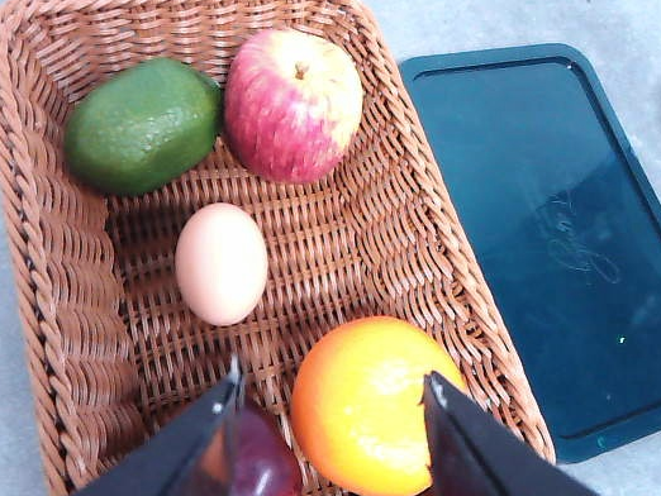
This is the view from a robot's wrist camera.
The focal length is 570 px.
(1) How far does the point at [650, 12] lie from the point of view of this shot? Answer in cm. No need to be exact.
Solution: 49 cm.
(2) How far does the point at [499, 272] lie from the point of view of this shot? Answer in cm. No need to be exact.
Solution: 35 cm.
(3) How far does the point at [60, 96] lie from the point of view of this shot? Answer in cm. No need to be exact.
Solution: 30 cm.
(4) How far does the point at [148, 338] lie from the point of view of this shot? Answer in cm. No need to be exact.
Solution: 28 cm.
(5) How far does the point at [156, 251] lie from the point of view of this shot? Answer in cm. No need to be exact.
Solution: 30 cm.
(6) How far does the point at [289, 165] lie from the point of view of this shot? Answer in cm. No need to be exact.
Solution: 29 cm.
